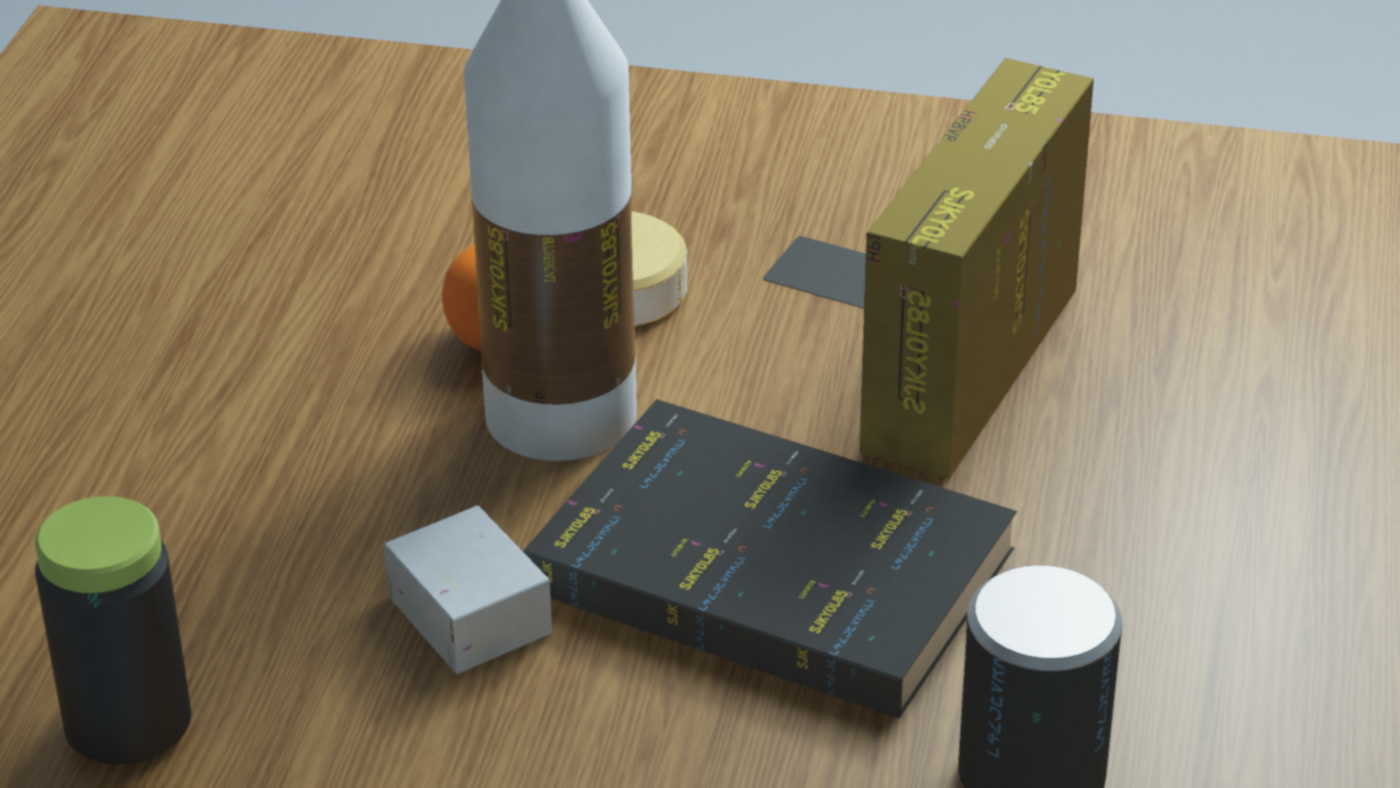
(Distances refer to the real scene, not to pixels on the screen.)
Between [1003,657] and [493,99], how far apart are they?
16.10 inches

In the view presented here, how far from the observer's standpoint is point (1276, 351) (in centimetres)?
177.5

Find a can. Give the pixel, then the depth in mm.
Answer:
(1038, 681), 1400 mm

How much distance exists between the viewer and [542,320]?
1.637 metres

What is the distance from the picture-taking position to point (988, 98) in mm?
1717

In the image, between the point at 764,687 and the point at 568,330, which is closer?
the point at 764,687

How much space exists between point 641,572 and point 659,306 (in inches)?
10.38

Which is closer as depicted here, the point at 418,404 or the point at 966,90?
the point at 418,404

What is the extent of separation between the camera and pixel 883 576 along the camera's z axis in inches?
61.85

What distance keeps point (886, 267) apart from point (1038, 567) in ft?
0.771

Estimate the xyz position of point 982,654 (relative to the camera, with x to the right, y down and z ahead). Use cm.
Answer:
(13.4, 12.4, 141.2)

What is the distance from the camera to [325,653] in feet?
5.136

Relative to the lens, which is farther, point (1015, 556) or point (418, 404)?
point (418, 404)

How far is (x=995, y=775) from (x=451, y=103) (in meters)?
0.747

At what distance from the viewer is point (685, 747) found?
150.7 centimetres

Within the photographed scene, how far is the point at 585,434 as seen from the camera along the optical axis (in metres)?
1.688

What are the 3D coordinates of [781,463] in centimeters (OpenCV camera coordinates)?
(4.5, 3.9, 164.9)

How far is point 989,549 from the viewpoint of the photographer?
1588 mm
